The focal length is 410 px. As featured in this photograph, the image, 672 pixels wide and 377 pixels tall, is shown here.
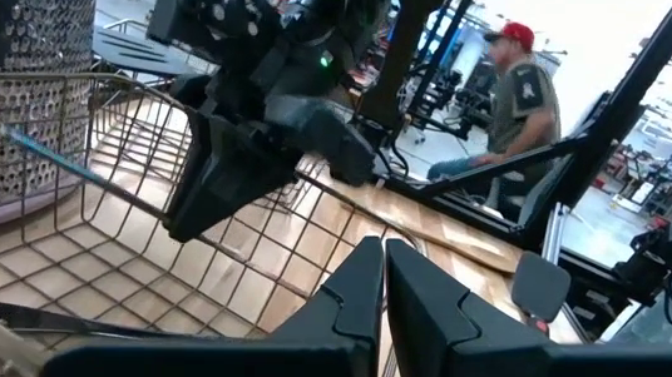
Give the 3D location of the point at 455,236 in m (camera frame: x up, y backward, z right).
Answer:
(-0.094, -0.791, 0.236)

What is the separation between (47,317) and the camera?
0.261 meters

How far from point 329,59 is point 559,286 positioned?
1.630 ft

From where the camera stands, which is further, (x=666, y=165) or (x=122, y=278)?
(x=666, y=165)

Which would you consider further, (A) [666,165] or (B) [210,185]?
(A) [666,165]

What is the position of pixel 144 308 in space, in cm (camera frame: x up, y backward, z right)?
(-9.1, -30.8, -14.4)

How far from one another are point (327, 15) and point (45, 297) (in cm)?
26.4

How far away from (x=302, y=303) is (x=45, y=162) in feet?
0.811

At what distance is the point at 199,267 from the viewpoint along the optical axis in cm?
37.5

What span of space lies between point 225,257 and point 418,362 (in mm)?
352

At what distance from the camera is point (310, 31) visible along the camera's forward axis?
24.5 cm

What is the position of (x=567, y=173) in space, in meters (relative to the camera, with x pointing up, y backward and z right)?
(0.030, -0.787, 0.459)

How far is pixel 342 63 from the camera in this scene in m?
0.263

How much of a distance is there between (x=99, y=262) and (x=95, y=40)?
0.727 ft

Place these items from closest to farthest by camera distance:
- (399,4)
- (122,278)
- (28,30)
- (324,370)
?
(324,370)
(28,30)
(122,278)
(399,4)

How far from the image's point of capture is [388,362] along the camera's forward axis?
32.6 cm

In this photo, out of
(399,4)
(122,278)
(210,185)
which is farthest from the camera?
(399,4)

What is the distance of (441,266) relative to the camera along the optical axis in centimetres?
62.5

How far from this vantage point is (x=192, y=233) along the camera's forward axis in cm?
24.3

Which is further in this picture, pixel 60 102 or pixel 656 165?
pixel 656 165

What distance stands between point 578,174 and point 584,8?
3425mm

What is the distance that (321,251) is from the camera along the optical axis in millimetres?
471

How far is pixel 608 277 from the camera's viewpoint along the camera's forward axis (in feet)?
2.638
